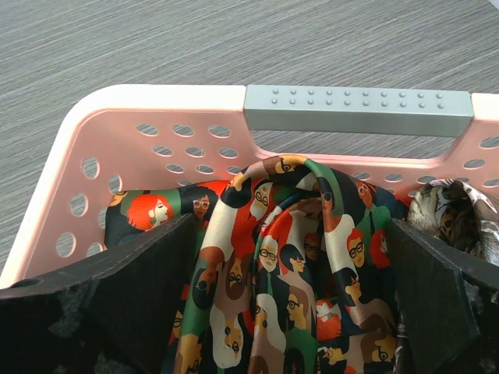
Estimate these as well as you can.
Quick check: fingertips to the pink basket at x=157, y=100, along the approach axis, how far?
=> ~1.9 cm.
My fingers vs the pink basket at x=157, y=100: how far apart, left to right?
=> Left 4.7 cm.
